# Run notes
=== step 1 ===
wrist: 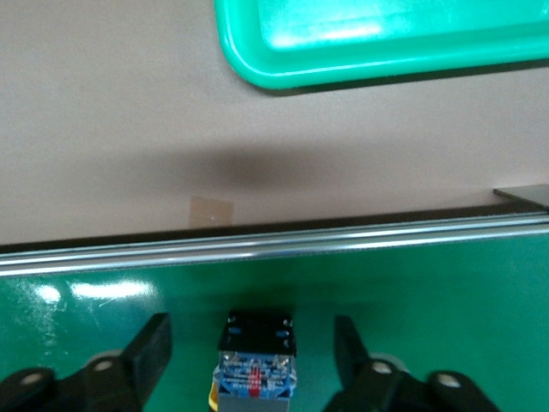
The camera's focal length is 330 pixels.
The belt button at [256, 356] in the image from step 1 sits 0.16 meters from the camera.
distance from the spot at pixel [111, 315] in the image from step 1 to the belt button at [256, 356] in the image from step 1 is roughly 0.08 meters
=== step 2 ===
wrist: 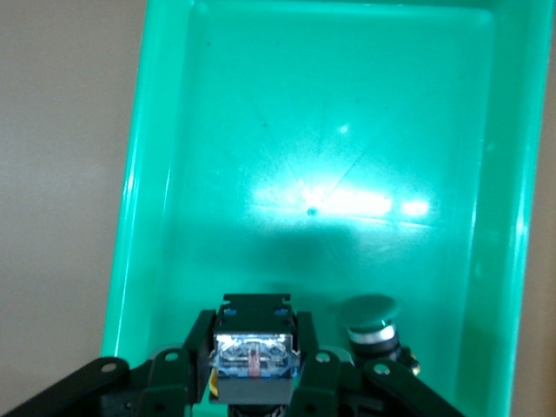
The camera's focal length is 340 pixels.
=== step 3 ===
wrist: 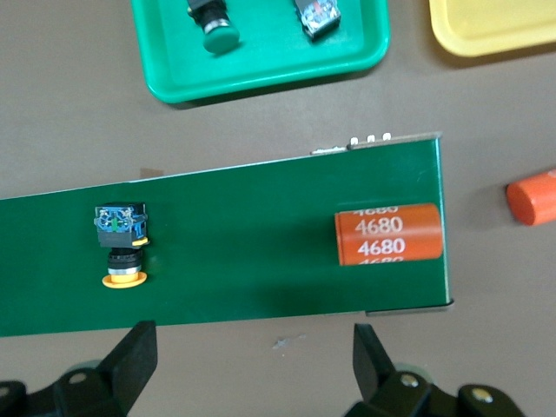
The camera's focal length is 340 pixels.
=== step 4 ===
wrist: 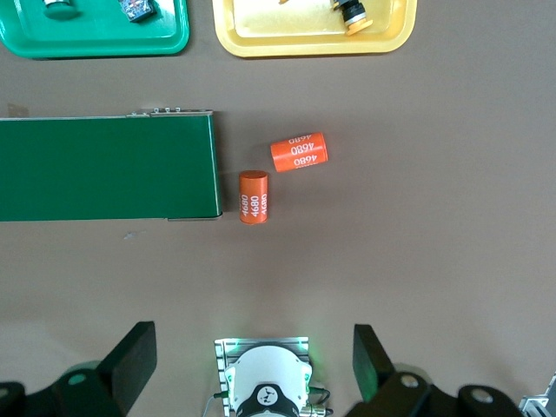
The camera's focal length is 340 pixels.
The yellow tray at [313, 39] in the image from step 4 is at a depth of 0.46 meters.
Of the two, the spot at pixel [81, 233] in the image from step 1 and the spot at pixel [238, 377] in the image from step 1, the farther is the spot at pixel [81, 233] in the image from step 1.
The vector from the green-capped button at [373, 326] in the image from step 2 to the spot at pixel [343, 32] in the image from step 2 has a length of 0.20 meters.
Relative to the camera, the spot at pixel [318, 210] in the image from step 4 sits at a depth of 0.59 meters.
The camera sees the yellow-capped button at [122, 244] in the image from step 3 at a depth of 0.31 meters.
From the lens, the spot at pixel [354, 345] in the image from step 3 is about 0.14 meters away.
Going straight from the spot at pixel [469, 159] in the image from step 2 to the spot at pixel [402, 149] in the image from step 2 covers 0.04 meters.
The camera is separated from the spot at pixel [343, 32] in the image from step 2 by 0.23 meters.
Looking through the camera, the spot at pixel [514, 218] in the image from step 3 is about 0.35 meters away.
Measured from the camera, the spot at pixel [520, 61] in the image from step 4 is 0.49 meters away.
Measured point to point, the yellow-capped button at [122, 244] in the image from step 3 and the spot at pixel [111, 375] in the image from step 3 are 0.22 meters apart.
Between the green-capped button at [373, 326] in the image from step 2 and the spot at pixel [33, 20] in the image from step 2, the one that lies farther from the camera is the spot at pixel [33, 20] in the image from step 2.
